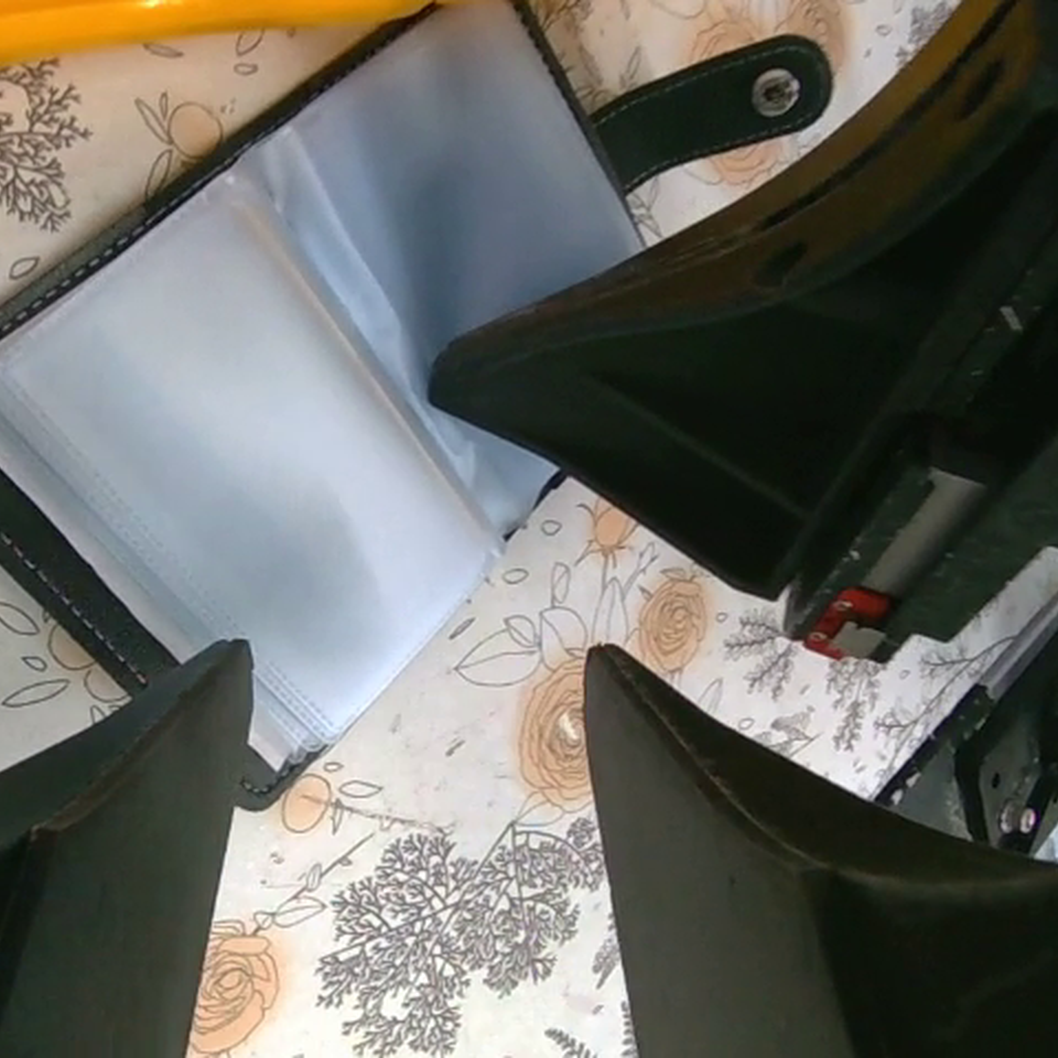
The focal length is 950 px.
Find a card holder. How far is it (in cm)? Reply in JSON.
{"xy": [170, 430], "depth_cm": 16.9}
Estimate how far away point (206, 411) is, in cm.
17.3
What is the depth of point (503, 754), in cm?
23.3
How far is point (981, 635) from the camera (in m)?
0.362
